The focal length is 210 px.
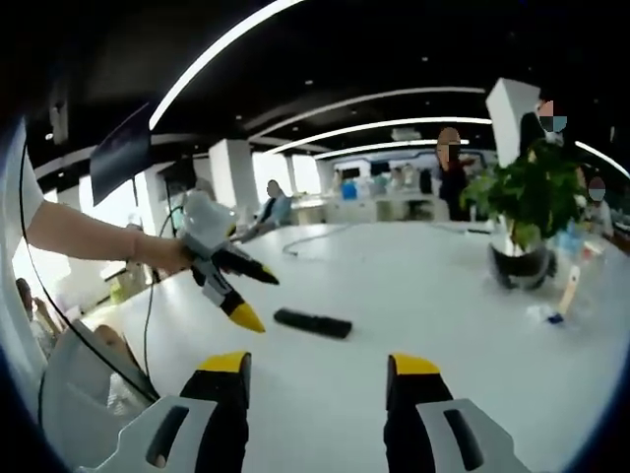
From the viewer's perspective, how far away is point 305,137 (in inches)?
171.71

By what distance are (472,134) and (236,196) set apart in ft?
16.463

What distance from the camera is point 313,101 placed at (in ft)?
8.730

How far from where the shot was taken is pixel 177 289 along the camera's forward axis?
608 millimetres

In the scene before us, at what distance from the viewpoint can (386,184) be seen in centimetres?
334.8

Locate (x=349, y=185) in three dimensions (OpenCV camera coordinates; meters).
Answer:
(0.544, -1.119, 3.233)

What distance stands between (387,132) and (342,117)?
4.298ft

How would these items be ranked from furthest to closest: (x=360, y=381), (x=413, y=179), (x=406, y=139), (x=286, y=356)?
1. (x=406, y=139)
2. (x=413, y=179)
3. (x=286, y=356)
4. (x=360, y=381)

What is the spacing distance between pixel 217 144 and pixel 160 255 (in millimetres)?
4054

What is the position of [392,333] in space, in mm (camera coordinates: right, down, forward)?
(120, 125, 299)

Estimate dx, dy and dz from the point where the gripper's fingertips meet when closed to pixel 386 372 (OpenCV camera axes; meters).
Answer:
(0.079, 0.097, 0.100)

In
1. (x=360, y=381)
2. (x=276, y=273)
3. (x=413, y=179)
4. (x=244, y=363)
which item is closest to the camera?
(x=244, y=363)

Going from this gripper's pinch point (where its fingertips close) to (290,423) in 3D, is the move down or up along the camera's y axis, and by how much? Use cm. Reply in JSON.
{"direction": "down", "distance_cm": 13.3}

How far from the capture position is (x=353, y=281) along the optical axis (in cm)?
50.0

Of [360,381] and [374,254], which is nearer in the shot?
[360,381]

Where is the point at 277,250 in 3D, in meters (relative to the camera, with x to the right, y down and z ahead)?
(-0.167, -0.016, 0.875)

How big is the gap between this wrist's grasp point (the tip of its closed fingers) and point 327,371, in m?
0.160

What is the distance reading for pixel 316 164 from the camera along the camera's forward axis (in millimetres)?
4540

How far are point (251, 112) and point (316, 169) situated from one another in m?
2.179

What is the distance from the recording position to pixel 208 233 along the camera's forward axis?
0.246m

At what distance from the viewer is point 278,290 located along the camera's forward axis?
0.516 meters

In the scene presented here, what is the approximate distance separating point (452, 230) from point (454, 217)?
1.489 metres

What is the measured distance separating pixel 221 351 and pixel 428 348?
333 mm

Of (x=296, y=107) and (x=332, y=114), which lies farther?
(x=332, y=114)

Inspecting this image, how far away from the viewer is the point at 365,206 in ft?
8.700

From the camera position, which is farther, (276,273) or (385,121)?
(385,121)

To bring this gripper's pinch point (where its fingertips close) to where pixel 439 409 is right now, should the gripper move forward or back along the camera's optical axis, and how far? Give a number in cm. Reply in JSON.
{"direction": "back", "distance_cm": 7.6}
